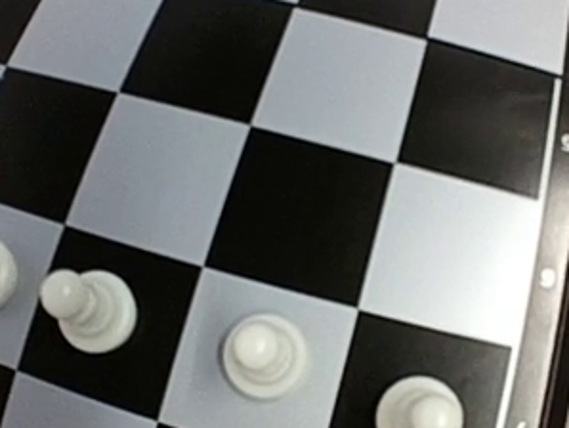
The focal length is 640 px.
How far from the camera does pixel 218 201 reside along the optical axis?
0.13 m

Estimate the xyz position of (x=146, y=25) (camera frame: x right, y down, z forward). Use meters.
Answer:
(-0.033, -0.043, 0.145)

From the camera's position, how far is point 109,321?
0.12 meters

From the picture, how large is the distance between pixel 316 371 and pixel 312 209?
0.03 meters

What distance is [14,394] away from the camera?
12.0cm

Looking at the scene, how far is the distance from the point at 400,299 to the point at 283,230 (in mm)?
27

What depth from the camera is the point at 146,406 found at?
118 mm

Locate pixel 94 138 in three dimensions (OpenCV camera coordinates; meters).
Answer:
(-0.042, -0.016, 0.136)

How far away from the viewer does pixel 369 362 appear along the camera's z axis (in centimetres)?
11.9

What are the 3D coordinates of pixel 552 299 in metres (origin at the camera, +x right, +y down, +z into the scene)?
(0.054, 0.017, 0.121)

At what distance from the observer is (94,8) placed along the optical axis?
147 millimetres

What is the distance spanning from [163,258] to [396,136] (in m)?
0.05

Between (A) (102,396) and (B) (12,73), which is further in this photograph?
(B) (12,73)

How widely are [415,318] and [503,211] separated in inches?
1.15

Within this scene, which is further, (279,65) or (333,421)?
(279,65)

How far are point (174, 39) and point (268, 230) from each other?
0.166ft

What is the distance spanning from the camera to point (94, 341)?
119mm

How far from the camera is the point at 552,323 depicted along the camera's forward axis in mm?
119

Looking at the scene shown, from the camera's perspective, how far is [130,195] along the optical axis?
13.2 centimetres

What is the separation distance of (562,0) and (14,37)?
0.445ft
